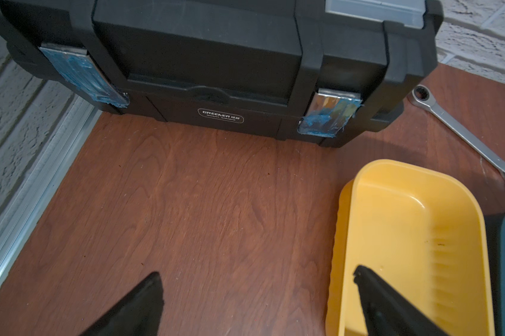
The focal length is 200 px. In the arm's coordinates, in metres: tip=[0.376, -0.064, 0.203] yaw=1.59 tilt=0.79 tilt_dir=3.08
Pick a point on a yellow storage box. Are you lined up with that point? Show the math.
Yellow storage box: pixel (411, 230)
Spot straight below the gripper: (252, 244)
Error right in the picture ~ 0.232 m
Error up in the picture ~ 0.016 m
Picture right, in the arm's axes = (cos(yaw), sin(yaw)) = (cos(1.59), sin(1.59)) = (-0.019, 1.000)
Picture up, in the arm's axes = (-sin(yaw), cos(yaw)) = (-1.000, -0.019)
Move = error right * picture right + error up * picture up = 0.232 * (-0.019, 1.000) + 0.016 * (-1.000, -0.019) = (-0.020, 0.232) m
New position = tip + move = (0.376, -0.064) + (-0.020, 0.232) = (0.356, 0.168) m
Distance to move = sqrt((-0.020)**2 + 0.232**2) = 0.233 m
Lined up (within 0.02 m)? 0.233 >= 0.02, so no
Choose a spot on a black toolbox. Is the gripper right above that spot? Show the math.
Black toolbox: pixel (216, 53)
Spot straight below the gripper: (252, 244)
Error right in the picture ~ -0.038 m
Error up in the picture ~ 0.153 m
Picture right, in the arm's axes = (cos(yaw), sin(yaw)) = (cos(1.59), sin(1.59)) = (-0.019, 1.000)
Picture up, in the arm's axes = (-sin(yaw), cos(yaw)) = (-1.000, -0.019)
Move = error right * picture right + error up * picture up = -0.038 * (-0.019, 1.000) + 0.153 * (-1.000, -0.019) = (-0.152, -0.041) m
New position = tip + move = (0.376, -0.064) + (-0.152, -0.041) = (0.224, -0.105) m
Distance to move = sqrt((-0.152)**2 + (-0.041)**2) = 0.157 m
Lined up (within 0.02 m)? 0.157 >= 0.02, so no
